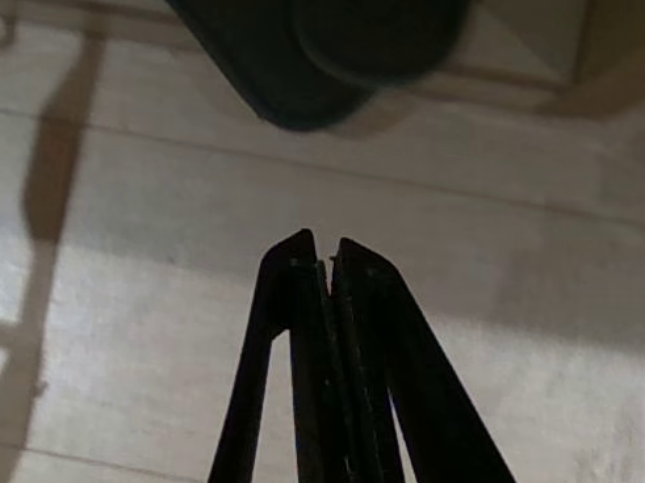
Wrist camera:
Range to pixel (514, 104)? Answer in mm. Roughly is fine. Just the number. 481
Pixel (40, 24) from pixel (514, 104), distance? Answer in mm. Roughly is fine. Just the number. 275
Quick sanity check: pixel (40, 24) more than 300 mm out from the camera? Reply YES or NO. YES
